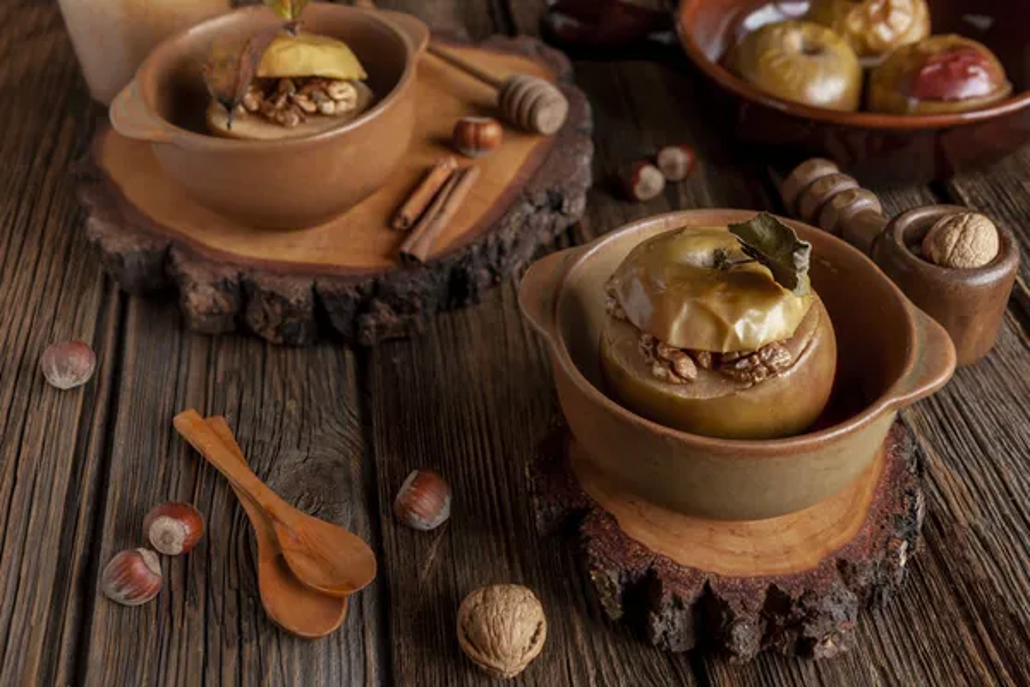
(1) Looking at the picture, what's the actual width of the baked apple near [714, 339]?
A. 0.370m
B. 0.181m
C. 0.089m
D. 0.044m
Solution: C
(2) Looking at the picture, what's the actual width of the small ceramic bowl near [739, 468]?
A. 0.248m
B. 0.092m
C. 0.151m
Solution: C
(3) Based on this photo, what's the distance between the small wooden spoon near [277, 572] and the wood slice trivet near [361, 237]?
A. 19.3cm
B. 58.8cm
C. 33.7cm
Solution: A
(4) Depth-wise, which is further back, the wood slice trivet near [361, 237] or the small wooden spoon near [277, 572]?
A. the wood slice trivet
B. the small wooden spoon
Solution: A
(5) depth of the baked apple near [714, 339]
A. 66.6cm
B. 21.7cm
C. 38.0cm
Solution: A
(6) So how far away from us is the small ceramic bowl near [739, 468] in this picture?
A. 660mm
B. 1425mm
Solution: A
